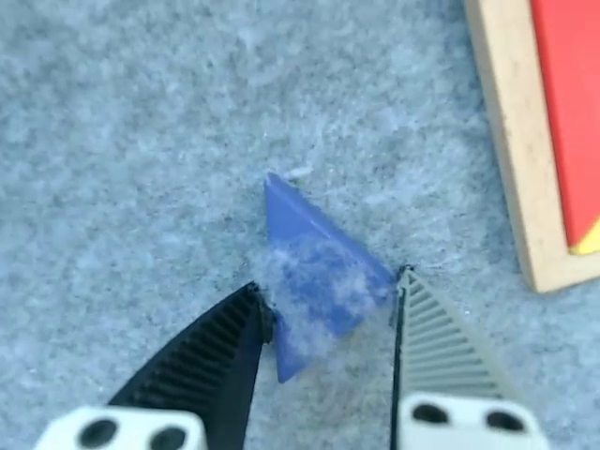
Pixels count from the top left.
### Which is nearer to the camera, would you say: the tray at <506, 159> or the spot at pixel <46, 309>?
The tray at <506, 159>.

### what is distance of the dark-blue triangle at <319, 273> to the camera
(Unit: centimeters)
11 centimetres.

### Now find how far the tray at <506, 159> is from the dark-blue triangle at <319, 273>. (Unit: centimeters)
5 centimetres.

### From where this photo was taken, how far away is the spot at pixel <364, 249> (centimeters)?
11 centimetres.

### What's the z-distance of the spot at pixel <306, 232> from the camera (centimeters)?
10 centimetres.

